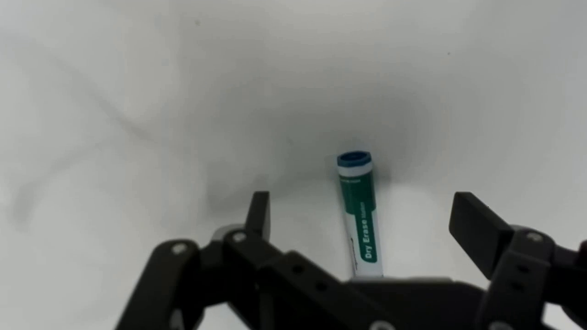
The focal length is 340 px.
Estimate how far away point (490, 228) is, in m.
0.127
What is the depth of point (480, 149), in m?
0.201
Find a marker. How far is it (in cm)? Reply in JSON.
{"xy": [355, 163], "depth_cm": 18.9}
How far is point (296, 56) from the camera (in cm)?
18.1
